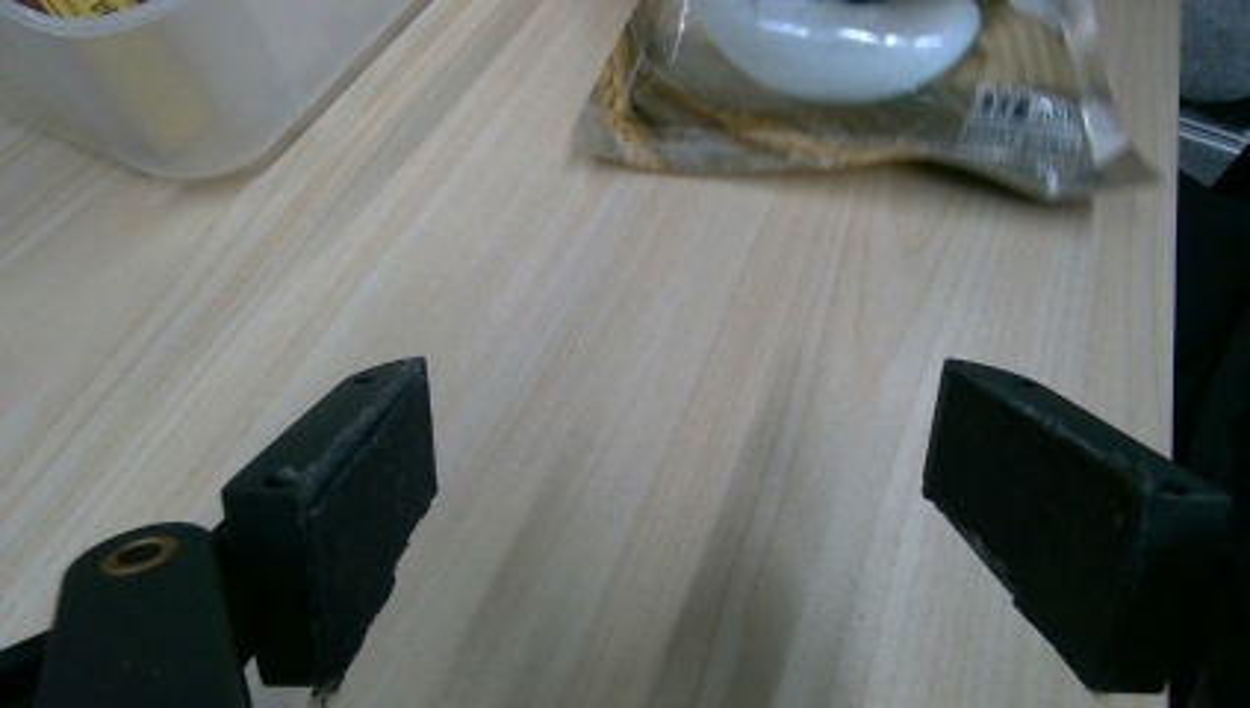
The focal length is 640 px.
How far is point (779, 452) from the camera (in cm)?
14.1
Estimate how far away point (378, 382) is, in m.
0.086
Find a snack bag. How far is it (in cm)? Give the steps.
Location: (747, 84)
Edges: (588, 100), (1109, 100)
Span in pixels = 1109 - 588 = 521 px
Physical span ≈ 14.6 cm
Distance from the camera = focal length · physical span / span in pixels = 640 · 14.6 / 521 = 17.9 cm
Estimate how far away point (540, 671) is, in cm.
11.9
